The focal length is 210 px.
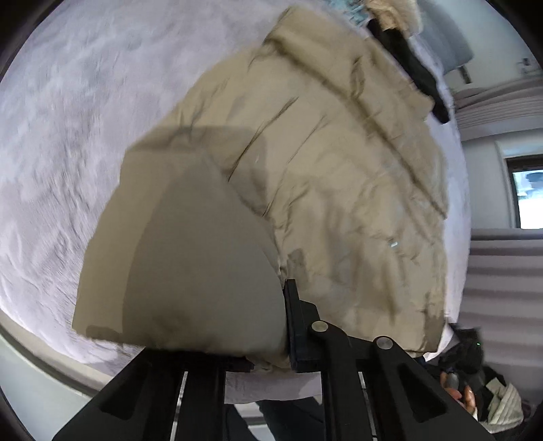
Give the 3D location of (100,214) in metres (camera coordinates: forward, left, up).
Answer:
(0.101, 0.110, 0.010)

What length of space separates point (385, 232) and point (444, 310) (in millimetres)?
317

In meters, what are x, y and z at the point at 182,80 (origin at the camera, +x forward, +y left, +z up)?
(0.143, 0.082, 0.137)

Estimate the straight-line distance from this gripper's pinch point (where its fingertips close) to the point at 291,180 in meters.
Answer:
0.081

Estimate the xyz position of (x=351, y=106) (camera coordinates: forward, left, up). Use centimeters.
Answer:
(23.2, -10.7, 16.7)

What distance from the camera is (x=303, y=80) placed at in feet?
0.633

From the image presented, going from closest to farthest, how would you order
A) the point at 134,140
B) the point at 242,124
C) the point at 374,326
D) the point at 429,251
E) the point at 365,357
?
the point at 365,357 < the point at 134,140 < the point at 242,124 < the point at 374,326 < the point at 429,251

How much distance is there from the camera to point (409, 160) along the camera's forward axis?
0.287 metres

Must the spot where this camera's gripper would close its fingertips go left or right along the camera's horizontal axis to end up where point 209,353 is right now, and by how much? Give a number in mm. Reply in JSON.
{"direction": "left", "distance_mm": 23}

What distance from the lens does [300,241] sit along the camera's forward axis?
155 millimetres

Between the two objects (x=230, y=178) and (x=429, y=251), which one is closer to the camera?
(x=230, y=178)

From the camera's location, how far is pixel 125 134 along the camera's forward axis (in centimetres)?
11.4

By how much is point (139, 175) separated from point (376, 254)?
22.1cm

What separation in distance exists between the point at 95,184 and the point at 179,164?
0.063 m

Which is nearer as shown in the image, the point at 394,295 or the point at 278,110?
the point at 278,110

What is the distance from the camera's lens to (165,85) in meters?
0.134

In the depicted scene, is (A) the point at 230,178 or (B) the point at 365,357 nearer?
(B) the point at 365,357

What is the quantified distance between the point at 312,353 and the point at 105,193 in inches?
5.79

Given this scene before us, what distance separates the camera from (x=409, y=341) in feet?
0.725

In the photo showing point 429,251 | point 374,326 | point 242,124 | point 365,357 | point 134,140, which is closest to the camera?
point 365,357

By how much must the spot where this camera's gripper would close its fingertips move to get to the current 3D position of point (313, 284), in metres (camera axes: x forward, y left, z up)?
(0.024, -0.032, -0.007)

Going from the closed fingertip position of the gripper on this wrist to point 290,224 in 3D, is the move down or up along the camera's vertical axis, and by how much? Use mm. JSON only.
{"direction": "up", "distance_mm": 39}

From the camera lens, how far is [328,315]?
15.6cm

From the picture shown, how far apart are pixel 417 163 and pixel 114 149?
0.419 metres

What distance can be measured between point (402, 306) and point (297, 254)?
0.178 metres

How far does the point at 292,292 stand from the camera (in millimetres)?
100

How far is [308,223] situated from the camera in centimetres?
16.2
